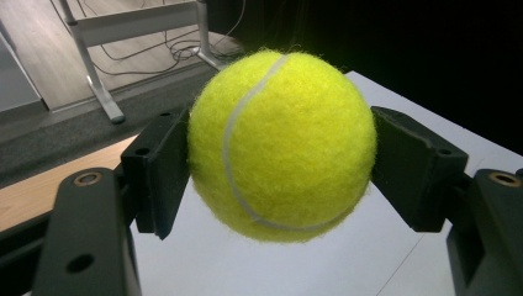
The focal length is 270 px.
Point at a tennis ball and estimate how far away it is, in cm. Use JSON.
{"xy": [281, 136], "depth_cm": 8.4}
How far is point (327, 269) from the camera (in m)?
0.289
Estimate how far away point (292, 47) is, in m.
1.585
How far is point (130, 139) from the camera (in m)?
0.444
